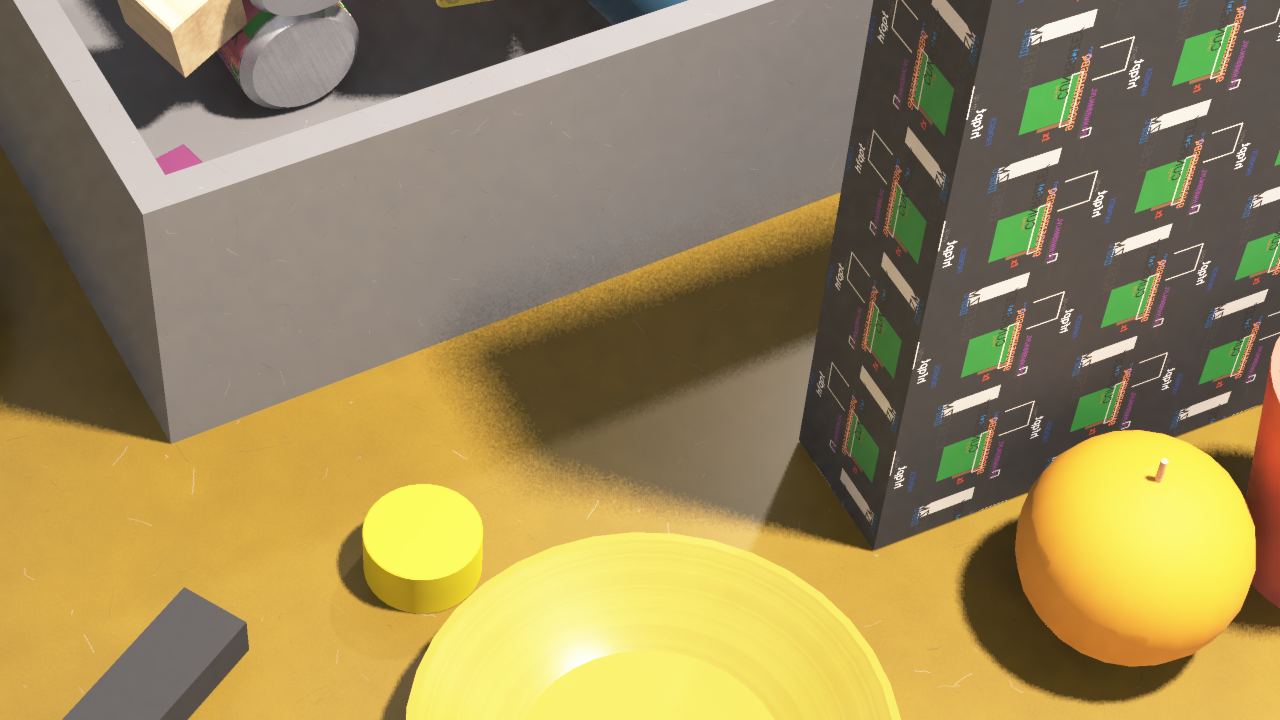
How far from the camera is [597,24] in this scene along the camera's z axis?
3.580 feet

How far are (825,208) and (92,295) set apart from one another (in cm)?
29.2

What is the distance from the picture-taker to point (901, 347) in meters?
0.845

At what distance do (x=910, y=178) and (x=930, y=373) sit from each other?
0.079 m

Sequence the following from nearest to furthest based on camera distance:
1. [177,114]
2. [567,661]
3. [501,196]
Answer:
[567,661], [501,196], [177,114]

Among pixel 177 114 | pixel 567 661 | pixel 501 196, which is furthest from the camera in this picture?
pixel 177 114

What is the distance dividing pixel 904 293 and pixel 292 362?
0.238m

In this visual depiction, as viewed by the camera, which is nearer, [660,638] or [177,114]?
[660,638]

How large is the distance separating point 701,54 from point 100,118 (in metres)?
0.218

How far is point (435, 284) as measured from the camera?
3.100ft

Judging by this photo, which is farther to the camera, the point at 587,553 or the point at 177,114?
the point at 177,114

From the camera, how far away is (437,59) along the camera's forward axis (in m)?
1.071

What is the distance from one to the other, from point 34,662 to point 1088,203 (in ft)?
1.262

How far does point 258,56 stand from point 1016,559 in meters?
0.362

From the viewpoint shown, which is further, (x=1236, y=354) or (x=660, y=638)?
(x=1236, y=354)

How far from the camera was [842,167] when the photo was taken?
40.39 inches

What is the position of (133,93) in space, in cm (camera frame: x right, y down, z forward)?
(-20.8, -10.9, 104.6)

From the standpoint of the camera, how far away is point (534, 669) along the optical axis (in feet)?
2.844

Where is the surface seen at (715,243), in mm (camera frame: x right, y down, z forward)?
(30, -46, 1014)

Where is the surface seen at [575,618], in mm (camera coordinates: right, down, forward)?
(-22, 89, 877)

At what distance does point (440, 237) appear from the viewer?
927 mm

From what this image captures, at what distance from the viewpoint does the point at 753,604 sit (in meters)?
0.879

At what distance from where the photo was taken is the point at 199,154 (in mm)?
1025
